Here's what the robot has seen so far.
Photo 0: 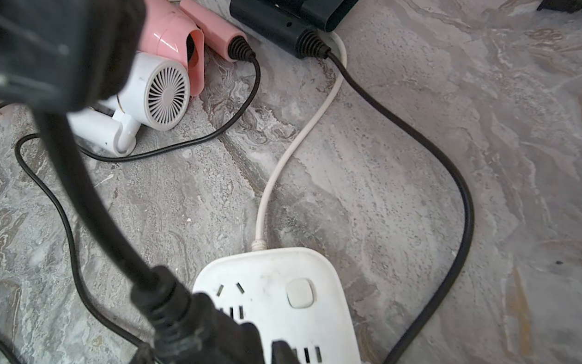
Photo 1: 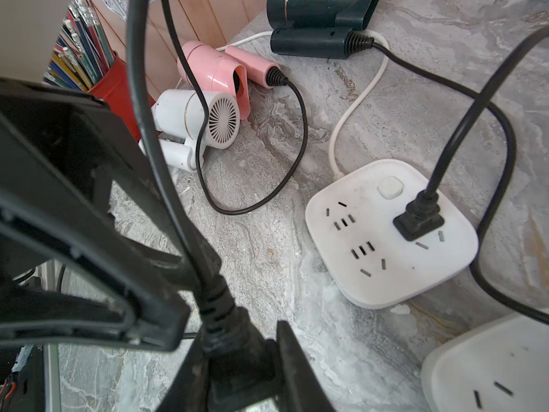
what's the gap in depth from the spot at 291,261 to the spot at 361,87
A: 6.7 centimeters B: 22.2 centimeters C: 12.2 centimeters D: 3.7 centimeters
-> A
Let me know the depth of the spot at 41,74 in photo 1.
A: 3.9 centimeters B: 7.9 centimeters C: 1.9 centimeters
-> B
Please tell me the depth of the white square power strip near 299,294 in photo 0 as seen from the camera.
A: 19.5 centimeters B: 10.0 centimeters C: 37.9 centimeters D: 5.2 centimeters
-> A
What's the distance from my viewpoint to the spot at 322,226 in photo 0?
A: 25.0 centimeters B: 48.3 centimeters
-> A
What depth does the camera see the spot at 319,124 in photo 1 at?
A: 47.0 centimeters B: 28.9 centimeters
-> B
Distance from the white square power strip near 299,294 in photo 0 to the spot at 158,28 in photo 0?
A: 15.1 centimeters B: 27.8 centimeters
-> B
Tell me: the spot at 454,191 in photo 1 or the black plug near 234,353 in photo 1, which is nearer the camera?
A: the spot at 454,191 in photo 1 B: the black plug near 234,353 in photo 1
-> B
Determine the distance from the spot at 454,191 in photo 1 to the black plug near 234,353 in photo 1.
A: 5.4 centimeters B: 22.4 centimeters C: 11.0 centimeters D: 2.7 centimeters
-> B
